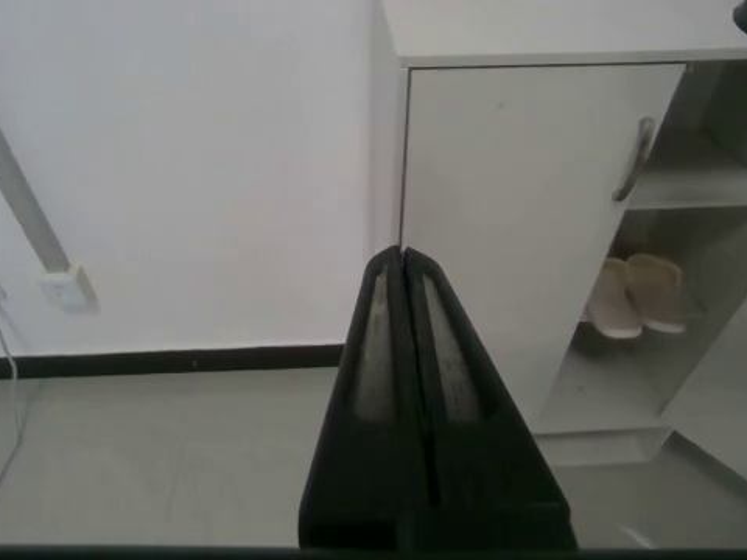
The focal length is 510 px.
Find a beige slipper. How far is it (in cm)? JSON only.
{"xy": [654, 273], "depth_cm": 78.4}
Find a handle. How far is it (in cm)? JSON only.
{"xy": [648, 123], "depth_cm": 45.2}
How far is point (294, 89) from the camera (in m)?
0.692
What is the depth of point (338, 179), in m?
0.791
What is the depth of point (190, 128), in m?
0.723
